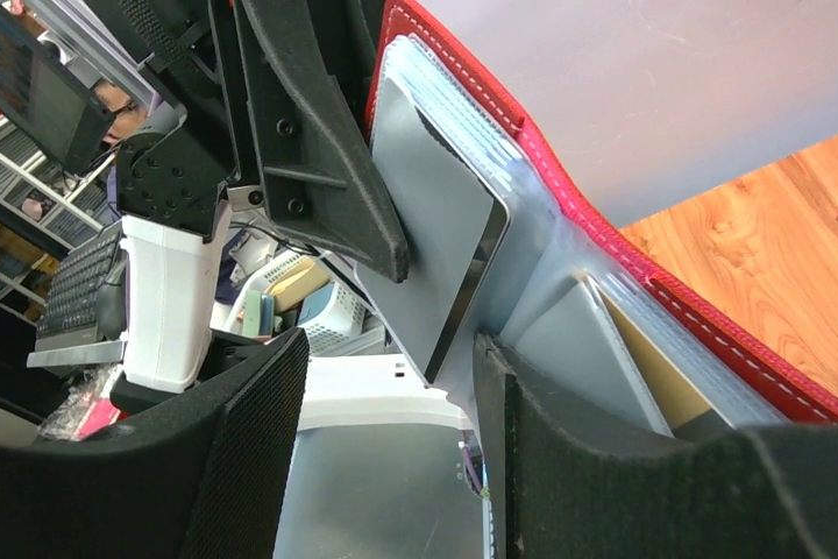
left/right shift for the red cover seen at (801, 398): right: 7.6 centimeters
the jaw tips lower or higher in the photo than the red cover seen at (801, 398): higher
